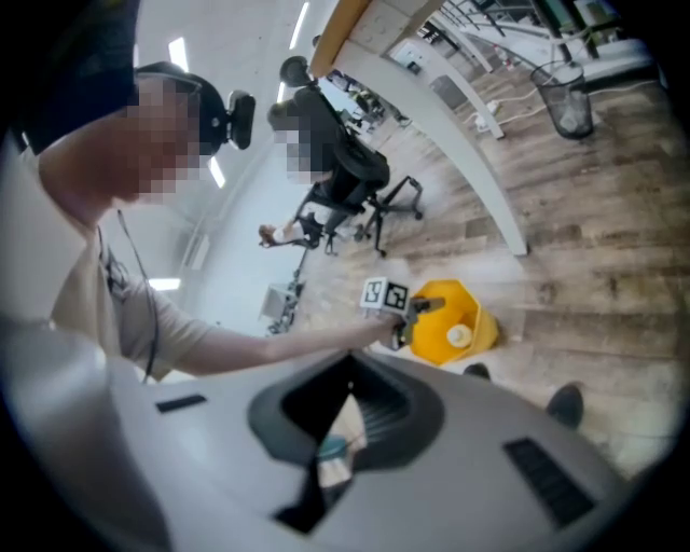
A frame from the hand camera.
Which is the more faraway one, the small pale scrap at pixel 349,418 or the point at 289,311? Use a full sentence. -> Comparing the small pale scrap at pixel 349,418 with the point at 289,311, the object at greater depth is the point at 289,311.
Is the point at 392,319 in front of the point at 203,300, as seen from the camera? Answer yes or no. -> yes
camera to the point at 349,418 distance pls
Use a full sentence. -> The depth of the point at 349,418 is 0.829 m.
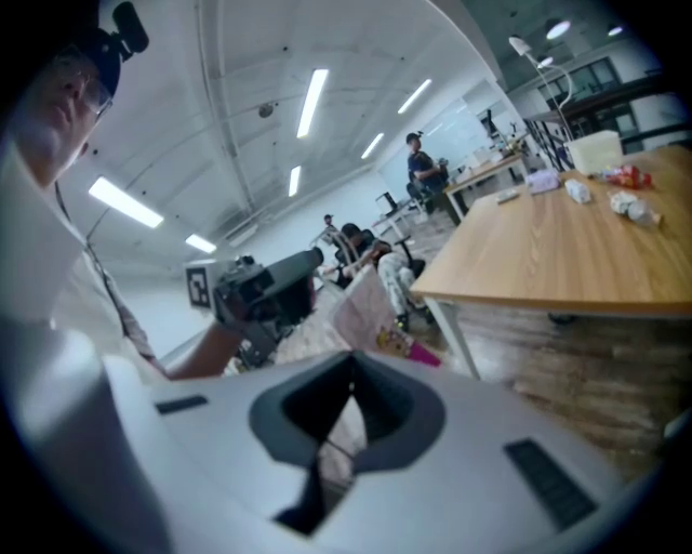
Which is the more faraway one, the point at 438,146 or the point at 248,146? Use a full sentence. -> Comparing the point at 438,146 with the point at 248,146, the object at greater depth is the point at 438,146.
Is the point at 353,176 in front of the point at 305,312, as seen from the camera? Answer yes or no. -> no
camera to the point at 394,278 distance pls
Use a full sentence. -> The depth of the point at 394,278 is 1.158 m.
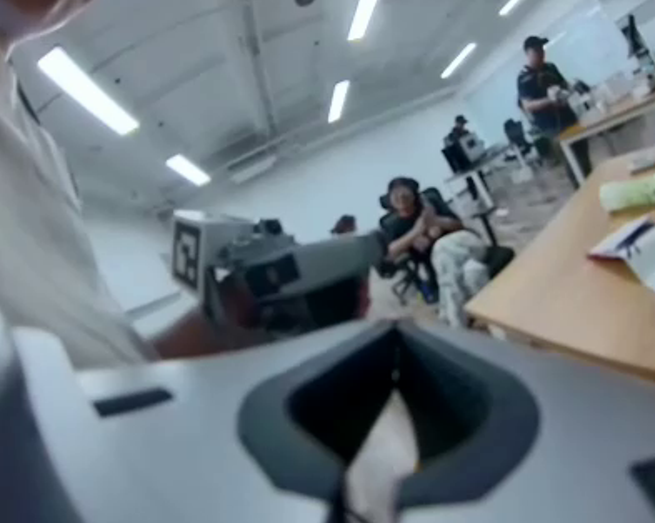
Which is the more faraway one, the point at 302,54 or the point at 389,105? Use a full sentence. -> Comparing the point at 302,54 with the point at 389,105, the object at greater depth is the point at 389,105.
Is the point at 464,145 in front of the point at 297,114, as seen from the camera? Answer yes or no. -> yes
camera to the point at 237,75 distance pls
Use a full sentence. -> The depth of the point at 237,75 is 2.722 m.
